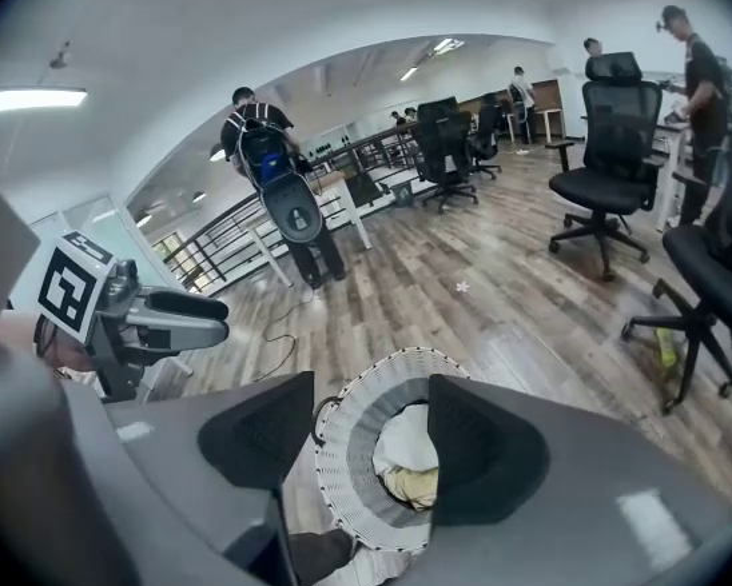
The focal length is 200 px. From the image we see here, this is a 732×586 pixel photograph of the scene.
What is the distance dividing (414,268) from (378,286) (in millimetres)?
286

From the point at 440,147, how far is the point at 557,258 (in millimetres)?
1238

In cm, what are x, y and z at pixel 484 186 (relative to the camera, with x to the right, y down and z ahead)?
(142.0, -126.6, 200.9)

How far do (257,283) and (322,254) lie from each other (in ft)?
4.413

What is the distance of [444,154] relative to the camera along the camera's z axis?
1434 mm

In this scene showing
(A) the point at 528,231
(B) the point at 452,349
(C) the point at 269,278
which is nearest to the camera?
(B) the point at 452,349

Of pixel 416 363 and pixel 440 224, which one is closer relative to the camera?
pixel 416 363

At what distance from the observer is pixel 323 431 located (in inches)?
16.33

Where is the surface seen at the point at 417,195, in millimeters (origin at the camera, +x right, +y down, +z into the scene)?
(704, -1332, 2524)

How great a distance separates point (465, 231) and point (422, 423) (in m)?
1.440

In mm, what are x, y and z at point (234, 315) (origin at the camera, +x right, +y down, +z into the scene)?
(-1461, 270, 2032)

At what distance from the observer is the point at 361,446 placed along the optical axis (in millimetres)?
528

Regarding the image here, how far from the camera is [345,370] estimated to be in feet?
3.312

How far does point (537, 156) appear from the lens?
218.9 centimetres

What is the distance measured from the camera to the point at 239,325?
5.980ft

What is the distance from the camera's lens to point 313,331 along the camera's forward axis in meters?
1.336

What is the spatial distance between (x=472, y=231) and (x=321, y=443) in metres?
1.638

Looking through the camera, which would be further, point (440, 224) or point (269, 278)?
point (269, 278)

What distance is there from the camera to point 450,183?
1.653m

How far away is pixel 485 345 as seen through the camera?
802 millimetres

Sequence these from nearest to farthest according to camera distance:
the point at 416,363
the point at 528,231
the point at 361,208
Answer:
the point at 416,363, the point at 528,231, the point at 361,208

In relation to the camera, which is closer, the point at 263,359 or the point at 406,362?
the point at 406,362

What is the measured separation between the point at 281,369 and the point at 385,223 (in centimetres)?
181.7
